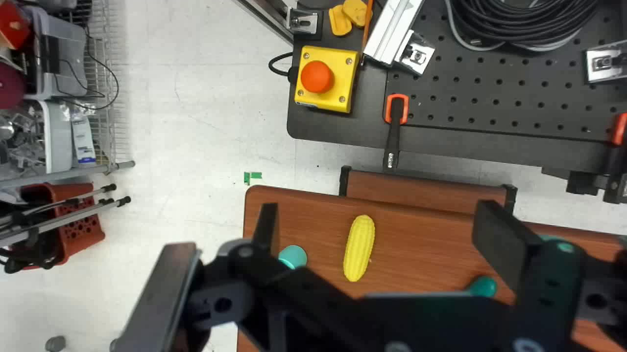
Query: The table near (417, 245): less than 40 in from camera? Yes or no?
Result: Yes.
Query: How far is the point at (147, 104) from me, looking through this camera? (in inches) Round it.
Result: Approximately 59 in.
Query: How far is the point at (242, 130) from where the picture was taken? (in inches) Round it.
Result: Approximately 55 in.
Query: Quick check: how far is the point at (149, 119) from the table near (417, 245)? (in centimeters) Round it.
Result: Approximately 135 cm.
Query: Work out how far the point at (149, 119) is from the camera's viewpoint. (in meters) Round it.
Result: Approximately 1.50 m.
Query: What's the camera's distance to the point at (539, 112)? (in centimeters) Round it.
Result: Approximately 46 cm.
